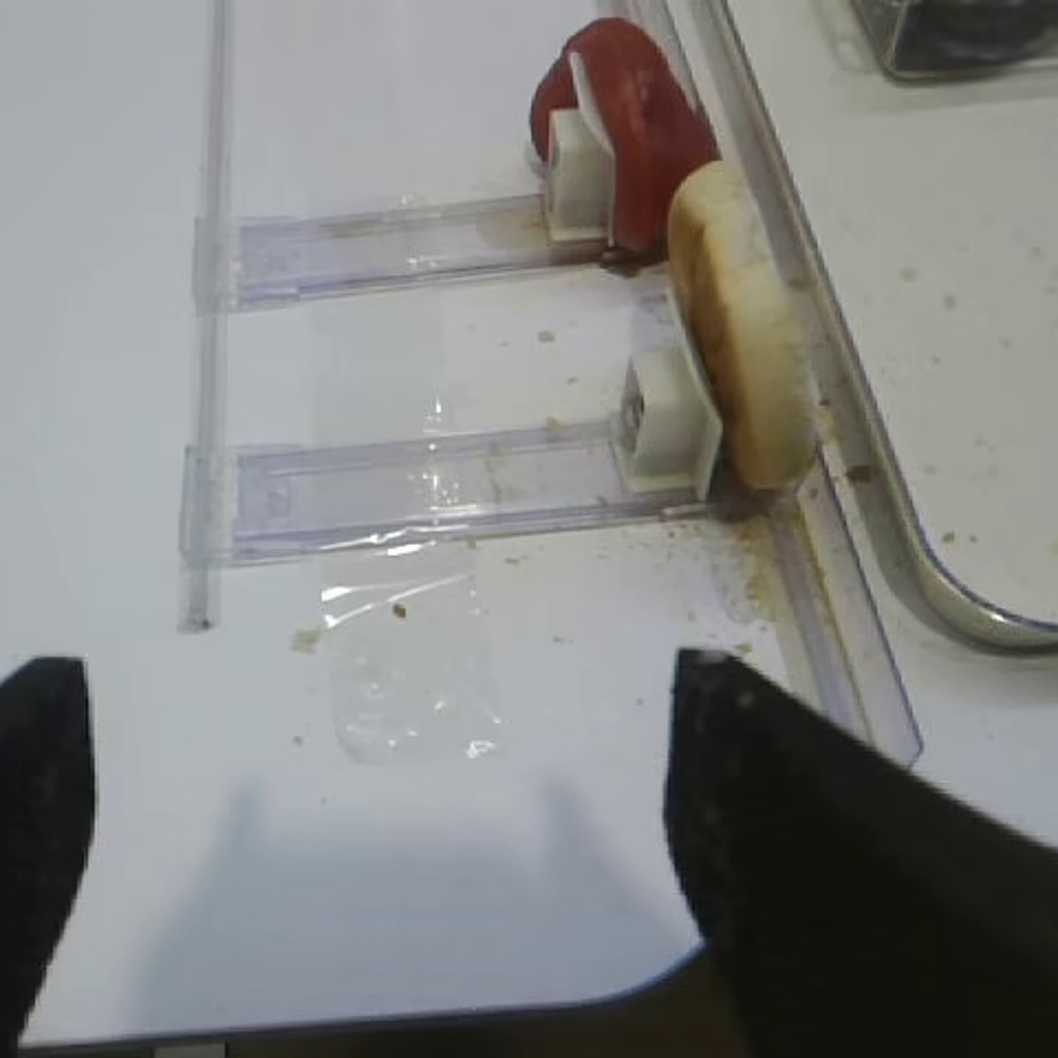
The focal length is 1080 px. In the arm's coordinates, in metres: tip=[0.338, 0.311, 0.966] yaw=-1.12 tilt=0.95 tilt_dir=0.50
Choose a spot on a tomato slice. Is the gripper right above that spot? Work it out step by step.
Tomato slice: at (662, 137)
Spot straight below the gripper: (420, 970)
Offset right in the picture ≈ 0.082 m
Offset up in the picture ≈ 0.222 m
Picture right, in the arm's axes = (cos(yaw), sin(yaw)) = (cos(-1.12), sin(-1.12)) = (0.436, -0.900)
Picture up, in the arm's axes = (-sin(yaw), cos(yaw)) = (0.900, 0.436)
Move = offset right × picture right + offset up × picture up = 0.082 × (0.436, -0.900) + 0.222 × (0.900, 0.436) = (0.236, 0.023) m
Goal = tip + move = (0.338, 0.311) + (0.236, 0.023) = (0.574, 0.334) m
Distance to move = √(0.236² + 0.023²) = 0.237 m
Lined up (within 0.02 m)? 0.237 ≥ 0.02, so no
